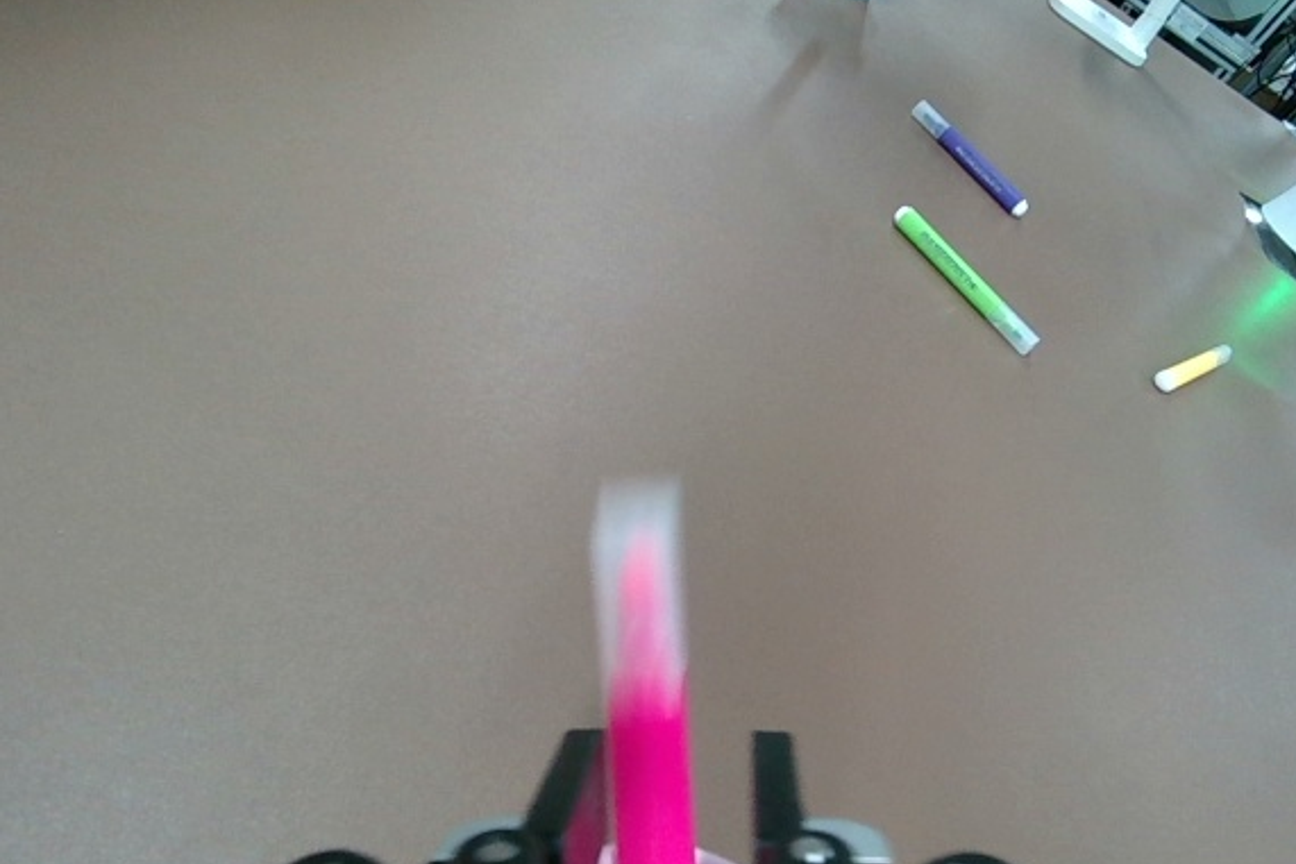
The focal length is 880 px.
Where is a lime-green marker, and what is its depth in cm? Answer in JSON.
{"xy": [911, 223], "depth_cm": 59.9}
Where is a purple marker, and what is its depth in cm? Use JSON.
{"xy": [931, 121], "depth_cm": 74.0}
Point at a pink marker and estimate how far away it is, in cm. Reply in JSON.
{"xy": [643, 767], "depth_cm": 17.6}
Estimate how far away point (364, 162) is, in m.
0.406
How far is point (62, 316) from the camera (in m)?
0.292
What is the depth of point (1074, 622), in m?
0.432
